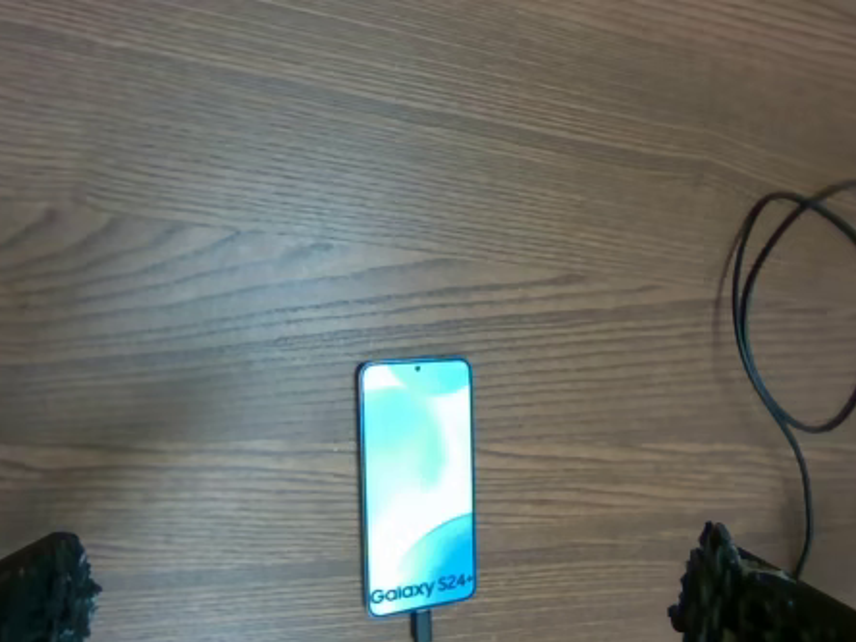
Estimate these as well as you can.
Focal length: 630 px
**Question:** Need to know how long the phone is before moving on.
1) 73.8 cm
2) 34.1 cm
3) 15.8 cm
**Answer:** 3

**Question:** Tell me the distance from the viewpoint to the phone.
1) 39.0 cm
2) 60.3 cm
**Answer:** 1

